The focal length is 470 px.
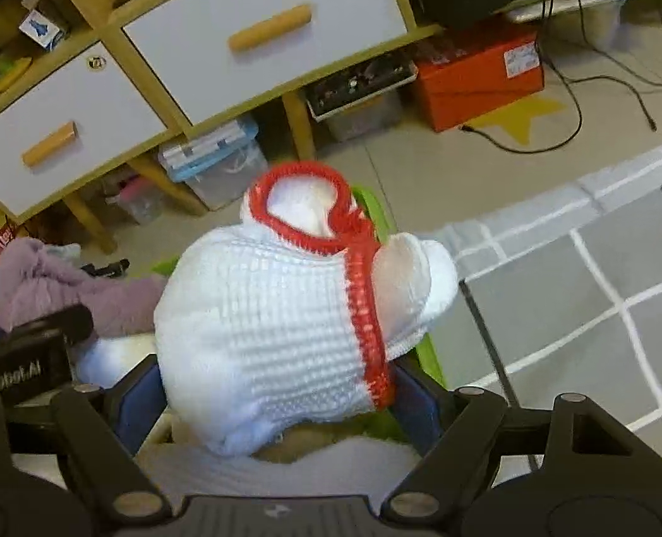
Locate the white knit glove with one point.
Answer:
(271, 315)

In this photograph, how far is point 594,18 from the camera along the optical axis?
70.4 cm

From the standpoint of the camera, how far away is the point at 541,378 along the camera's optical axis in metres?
0.208

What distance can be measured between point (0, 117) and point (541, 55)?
95.0cm

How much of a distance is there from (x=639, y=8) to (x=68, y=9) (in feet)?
3.773

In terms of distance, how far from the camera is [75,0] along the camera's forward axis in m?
0.492

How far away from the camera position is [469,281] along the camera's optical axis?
0.828ft

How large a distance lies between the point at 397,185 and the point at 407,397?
2.214ft

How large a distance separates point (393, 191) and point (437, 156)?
0.100m

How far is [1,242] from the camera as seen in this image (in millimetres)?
857

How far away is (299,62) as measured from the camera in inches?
25.41

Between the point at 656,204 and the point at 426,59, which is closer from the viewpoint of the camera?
the point at 656,204

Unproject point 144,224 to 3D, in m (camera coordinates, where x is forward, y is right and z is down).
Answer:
(0.930, -0.389, -0.091)

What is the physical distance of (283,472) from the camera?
0.124 meters

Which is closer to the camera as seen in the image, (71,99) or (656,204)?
(656,204)

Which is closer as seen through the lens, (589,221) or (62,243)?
(589,221)

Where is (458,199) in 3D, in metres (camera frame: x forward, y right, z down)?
(0.701, 0.197, -0.104)

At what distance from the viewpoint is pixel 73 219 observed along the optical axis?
1051mm

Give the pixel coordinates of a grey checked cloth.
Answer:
(618, 296)
